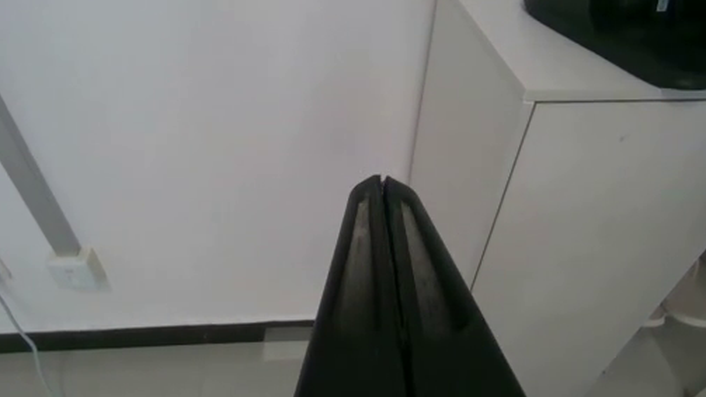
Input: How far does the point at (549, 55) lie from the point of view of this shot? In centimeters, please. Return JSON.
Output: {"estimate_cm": 33.8}
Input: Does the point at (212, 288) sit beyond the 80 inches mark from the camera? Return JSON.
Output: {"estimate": false}
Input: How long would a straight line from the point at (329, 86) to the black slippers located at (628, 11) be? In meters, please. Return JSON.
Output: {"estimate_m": 0.323}
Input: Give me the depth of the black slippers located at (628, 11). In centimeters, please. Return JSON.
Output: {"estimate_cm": 34.8}
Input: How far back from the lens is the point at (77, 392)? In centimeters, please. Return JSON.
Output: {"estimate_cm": 82.4}
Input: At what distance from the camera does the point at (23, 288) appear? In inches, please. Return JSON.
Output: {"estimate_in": 29.7}
